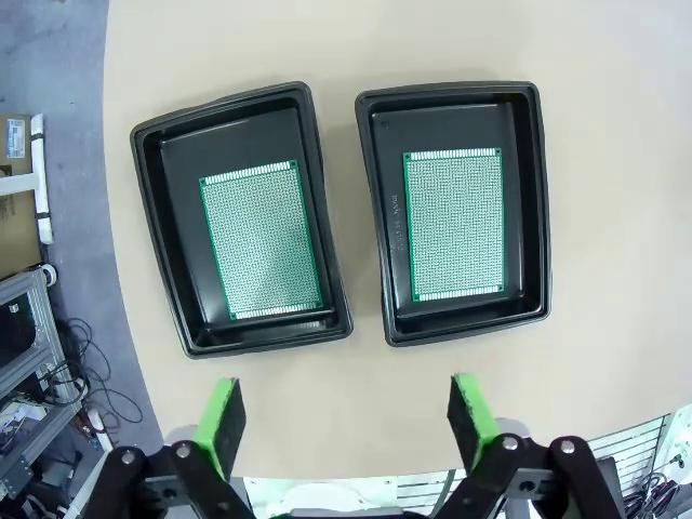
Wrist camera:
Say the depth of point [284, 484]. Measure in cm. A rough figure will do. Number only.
53
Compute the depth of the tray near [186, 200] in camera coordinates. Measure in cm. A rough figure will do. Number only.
29
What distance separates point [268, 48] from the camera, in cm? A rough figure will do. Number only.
26
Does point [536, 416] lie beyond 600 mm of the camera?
No.
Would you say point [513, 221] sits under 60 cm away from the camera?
Yes.
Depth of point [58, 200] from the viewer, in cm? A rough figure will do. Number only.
116
